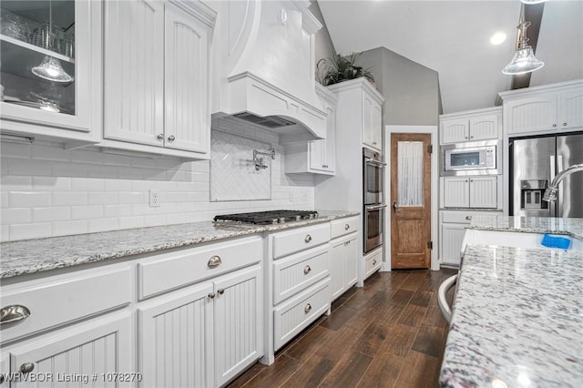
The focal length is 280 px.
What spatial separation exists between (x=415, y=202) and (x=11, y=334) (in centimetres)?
419

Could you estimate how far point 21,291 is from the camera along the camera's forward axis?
854mm

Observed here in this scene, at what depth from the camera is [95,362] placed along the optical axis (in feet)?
3.36

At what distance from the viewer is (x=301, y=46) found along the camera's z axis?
2.44m

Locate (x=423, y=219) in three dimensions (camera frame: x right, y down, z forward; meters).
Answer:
(1.92, 0.38, 4.05)

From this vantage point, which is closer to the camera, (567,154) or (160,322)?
(160,322)

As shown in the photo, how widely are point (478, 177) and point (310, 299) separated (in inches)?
127

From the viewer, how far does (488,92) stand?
436cm

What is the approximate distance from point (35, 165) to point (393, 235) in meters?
3.90

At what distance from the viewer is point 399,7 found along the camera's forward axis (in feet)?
11.8

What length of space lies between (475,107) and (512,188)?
174 cm

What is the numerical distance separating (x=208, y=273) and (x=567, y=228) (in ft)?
6.49

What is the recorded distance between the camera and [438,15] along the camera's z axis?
3.58 m

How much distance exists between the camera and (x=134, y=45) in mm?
1451

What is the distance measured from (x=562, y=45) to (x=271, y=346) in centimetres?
488

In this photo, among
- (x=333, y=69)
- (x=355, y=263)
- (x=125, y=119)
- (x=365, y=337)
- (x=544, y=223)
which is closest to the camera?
(x=125, y=119)

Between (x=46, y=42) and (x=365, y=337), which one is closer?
(x=46, y=42)

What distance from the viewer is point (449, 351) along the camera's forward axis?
1.19 ft

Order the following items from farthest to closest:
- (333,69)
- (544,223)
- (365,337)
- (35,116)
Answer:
(333,69)
(365,337)
(544,223)
(35,116)

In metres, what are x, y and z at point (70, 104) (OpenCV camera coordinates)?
(-0.98, -0.40, 1.23)

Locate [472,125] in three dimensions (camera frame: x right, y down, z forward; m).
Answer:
(2.60, -0.99, 4.00)

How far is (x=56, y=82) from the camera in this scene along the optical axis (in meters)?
1.22

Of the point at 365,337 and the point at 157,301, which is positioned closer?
the point at 157,301
